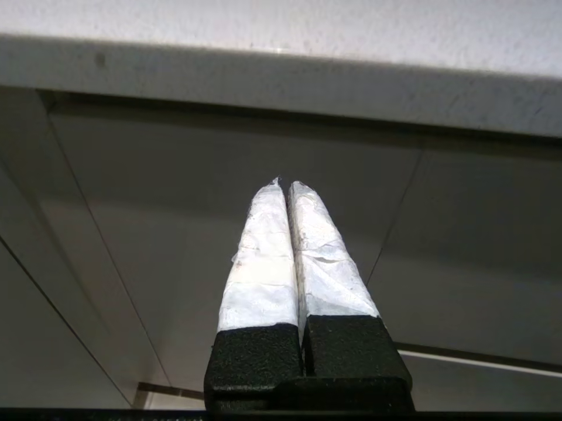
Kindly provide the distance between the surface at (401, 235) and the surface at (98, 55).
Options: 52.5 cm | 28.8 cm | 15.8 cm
28.8 cm
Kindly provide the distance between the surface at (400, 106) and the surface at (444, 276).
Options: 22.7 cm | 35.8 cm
22.7 cm
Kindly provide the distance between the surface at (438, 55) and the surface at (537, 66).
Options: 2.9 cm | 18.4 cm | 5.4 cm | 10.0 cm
5.4 cm
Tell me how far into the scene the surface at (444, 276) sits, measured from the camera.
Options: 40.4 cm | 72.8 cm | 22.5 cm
40.4 cm
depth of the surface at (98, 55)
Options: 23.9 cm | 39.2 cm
23.9 cm
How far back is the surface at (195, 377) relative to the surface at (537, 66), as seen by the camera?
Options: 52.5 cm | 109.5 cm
52.5 cm
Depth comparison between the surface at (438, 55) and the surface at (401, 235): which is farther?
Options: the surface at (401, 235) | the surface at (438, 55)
the surface at (401, 235)
